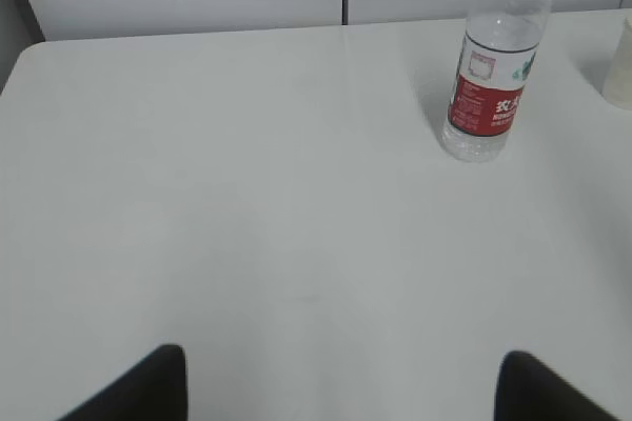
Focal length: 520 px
| Cam view up-or-down from the gripper axis for the bottle at (504, 28) | Up |
| fingertip approach distance the bottle at (504, 28) | 12.3 inches |
| the bottle at (504, 28) offset from gripper (L/R) | Right 4.7 inches |
